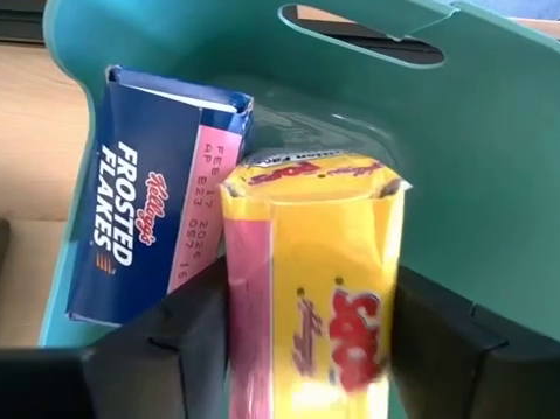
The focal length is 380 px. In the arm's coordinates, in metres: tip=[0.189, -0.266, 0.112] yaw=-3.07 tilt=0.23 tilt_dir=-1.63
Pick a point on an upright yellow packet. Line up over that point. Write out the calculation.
Upright yellow packet: pixel (315, 269)
Going straight down, the gripper lands at: (308, 272)
Offset right in the picture ≈ -0.002 m
Offset up in the picture ≈ 0.009 m
Picture right, in the arm's axes = (cos(yaw), sin(yaw)) = (cos(-3.07), sin(-3.07)) = (-0.997, -0.072)
Picture up, in the arm's axes = (-sin(yaw), cos(yaw)) = (0.072, -0.997)
Move = offset right × picture right + offset up × picture up = -0.002 × (-0.997, -0.072) + 0.009 × (0.072, -0.997) = (0.003, -0.009) m
Goal = tip + move = (0.189, -0.266) + (0.003, -0.009) = (0.192, -0.275) m
Distance to move = √(0.003² + (-0.009)²) = 0.009 m
Already lined up (within 0.02 m)? 0.009 < 0.02, so yes
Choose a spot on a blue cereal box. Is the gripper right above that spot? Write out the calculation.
Blue cereal box: pixel (151, 228)
Going straight down, the gripper lands at: (308, 272)
Offset right in the picture ≈ -0.042 m
Offset up in the picture ≈ 0.014 m
Picture right, in the arm's axes = (cos(yaw), sin(yaw)) = (cos(-3.07), sin(-3.07)) = (-0.997, -0.072)
Picture up, in the arm's axes = (-sin(yaw), cos(yaw)) = (0.072, -0.997)
Move = offset right × picture right + offset up × picture up = -0.042 × (-0.997, -0.072) + 0.014 × (0.072, -0.997) = (0.043, -0.011) m
Goal = tip + move = (0.189, -0.266) + (0.043, -0.011) = (0.232, -0.277) m
Distance to move = √(0.043² + (-0.011)²) = 0.044 m
Lined up (within 0.02 m)? 0.044 ≥ 0.02, so no
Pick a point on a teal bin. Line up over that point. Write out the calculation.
Teal bin: pixel (507, 175)
Going straight down, the gripper lands at: (308, 272)
Offset right in the picture ≈ 0.084 m
Offset up in the picture ≈ 0.026 m
Picture right, in the arm's axes = (cos(yaw), sin(yaw)) = (cos(-3.07), sin(-3.07)) = (-0.997, -0.072)
Picture up, in the arm's axes = (-sin(yaw), cos(yaw)) = (0.072, -0.997)
Move = offset right × picture right + offset up × picture up = 0.084 × (-0.997, -0.072) + 0.026 × (0.072, -0.997) = (-0.082, -0.032) m
Goal = tip + move = (0.189, -0.266) + (-0.082, -0.032) = (0.107, -0.298) m
Distance to move = √((-0.082)² + (-0.032)²) = 0.088 m
Already lined up (within 0.02 m)? 0.088 ≥ 0.02, so no
